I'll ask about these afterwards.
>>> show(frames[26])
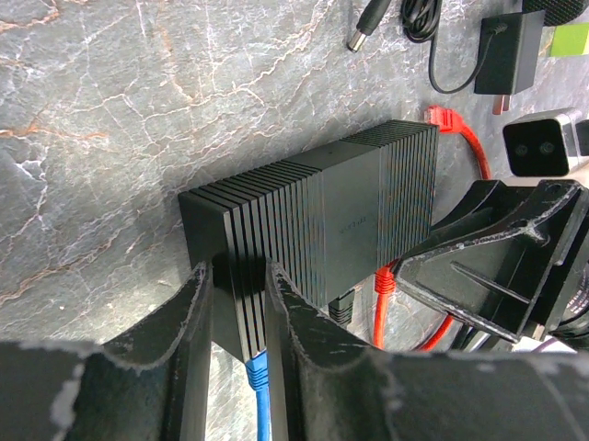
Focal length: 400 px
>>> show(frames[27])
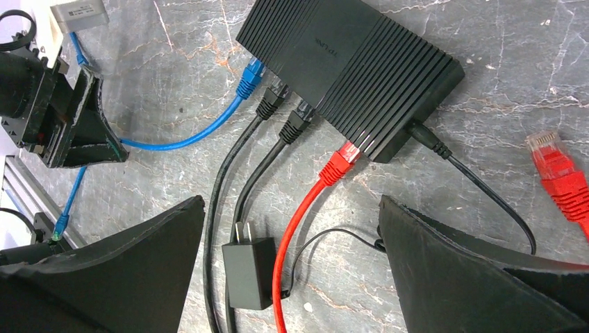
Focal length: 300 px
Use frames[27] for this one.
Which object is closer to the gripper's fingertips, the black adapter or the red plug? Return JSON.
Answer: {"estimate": "black adapter"}
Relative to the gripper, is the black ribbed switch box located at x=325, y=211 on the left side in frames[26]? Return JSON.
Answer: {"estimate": false}
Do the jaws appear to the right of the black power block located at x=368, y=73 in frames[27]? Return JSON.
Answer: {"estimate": false}
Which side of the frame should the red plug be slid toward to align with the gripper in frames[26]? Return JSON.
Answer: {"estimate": "left"}
